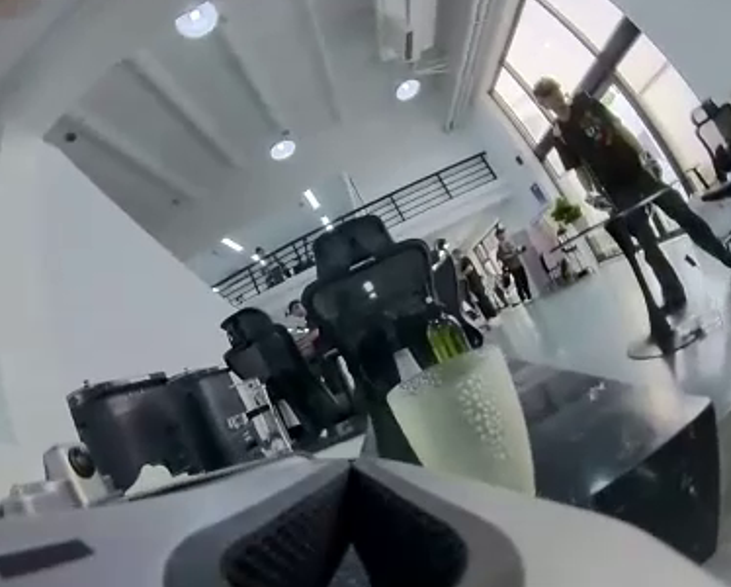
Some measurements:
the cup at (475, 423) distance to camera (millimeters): 147
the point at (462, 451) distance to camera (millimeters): 147
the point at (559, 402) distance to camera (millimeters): 301
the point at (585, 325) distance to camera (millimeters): 2171
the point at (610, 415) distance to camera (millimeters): 223
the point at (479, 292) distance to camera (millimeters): 4607
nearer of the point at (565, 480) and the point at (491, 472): point at (491, 472)
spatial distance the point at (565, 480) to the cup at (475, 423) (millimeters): 125
